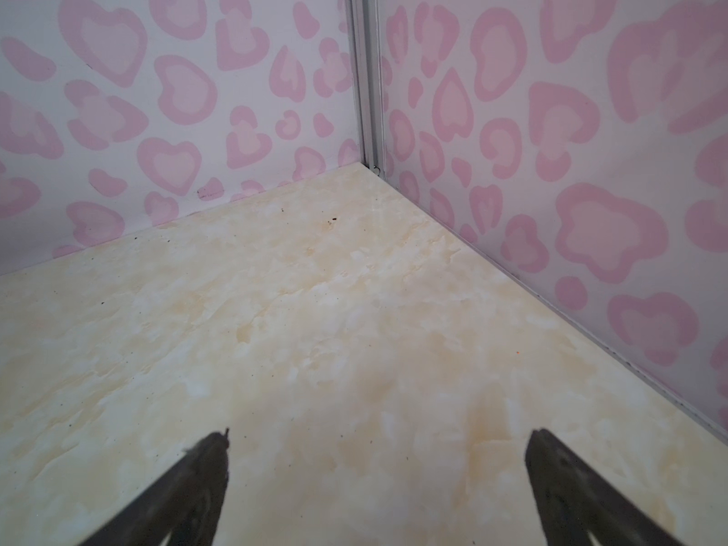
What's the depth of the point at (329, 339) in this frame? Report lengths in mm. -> Depth: 266 millimeters.
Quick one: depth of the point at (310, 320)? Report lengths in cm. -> I'd say 28.4 centimeters.
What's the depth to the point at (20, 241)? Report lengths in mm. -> 397 millimeters.
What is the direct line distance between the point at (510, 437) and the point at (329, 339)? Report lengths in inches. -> 6.0 inches
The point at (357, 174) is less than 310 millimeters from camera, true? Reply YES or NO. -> NO
